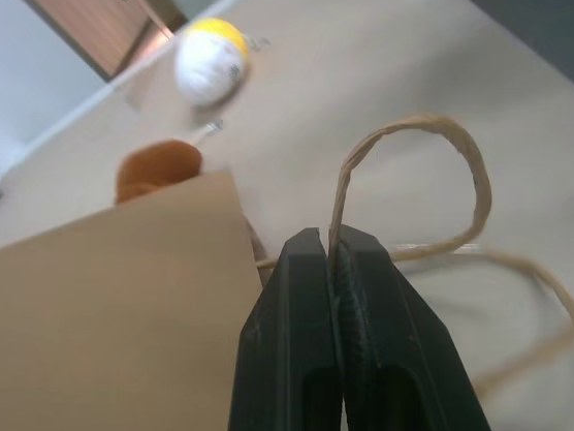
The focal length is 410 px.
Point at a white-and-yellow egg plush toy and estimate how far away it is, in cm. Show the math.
Location: (212, 54)
Edges: (183, 35), (235, 86)
Size in pixels = √((235 − 183)² + (86 − 35)²) = 73 px
Real size ≈ 6.5 cm
Depth = focal length × real size ÷ size in pixels = 410 × 6.5 ÷ 73 = 36.5 cm
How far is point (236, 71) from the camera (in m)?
0.362
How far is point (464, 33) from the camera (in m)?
0.237
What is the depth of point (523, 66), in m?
0.194
